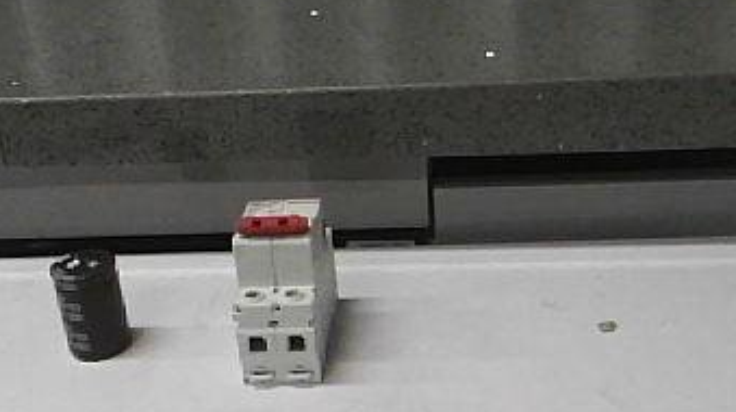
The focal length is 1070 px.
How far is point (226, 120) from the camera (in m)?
0.56
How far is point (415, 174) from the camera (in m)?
0.57
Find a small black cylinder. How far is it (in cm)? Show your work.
Pixel: (85, 274)
Endpoints: (79, 252), (101, 358)
Apparent size = sqrt((101 - 79)^2 + (358 - 252)^2) = 108 px
Real size: about 5.1 cm
Distance = focal length * real size / apparent size = 1070 * 5.1 / 108 = 50.5 cm
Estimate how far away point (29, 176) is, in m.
0.59
